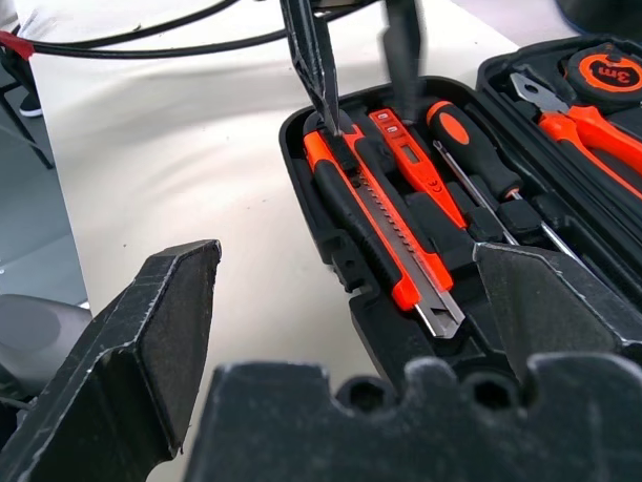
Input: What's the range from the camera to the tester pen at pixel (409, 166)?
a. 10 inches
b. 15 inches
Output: a
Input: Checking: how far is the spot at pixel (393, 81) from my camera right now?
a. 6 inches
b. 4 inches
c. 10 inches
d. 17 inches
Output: c
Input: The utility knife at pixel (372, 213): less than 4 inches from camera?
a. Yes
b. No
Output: b
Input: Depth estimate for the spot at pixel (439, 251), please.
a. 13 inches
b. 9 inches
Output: b
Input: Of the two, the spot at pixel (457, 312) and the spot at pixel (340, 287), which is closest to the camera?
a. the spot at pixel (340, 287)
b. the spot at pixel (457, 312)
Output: b
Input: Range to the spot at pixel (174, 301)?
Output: 3 inches
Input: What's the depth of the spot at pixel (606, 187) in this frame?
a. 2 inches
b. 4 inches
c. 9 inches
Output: c
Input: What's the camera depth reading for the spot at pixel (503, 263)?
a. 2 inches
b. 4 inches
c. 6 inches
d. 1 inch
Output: b
